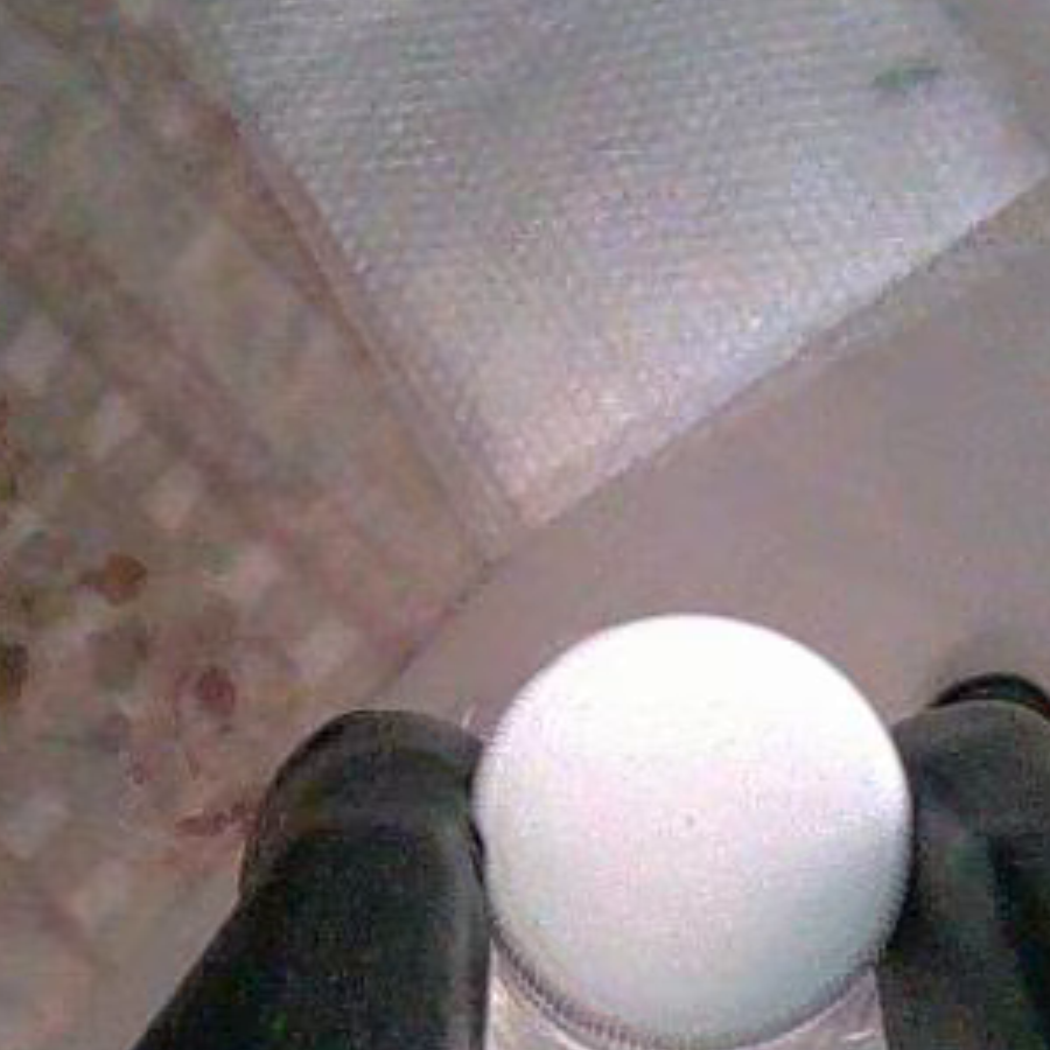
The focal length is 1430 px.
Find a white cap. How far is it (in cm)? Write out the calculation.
Position in the image: (687, 785)
Endpoints: (484, 834), (908, 834)
Size in pixels = 908 - 484 = 424 px
Real size: about 2.6 cm
Depth = focal length * real size / size in pixels = 1430 * 2.6 / 424 = 8.8 cm
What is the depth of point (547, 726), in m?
0.090
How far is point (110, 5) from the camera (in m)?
0.666
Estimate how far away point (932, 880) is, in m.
0.082
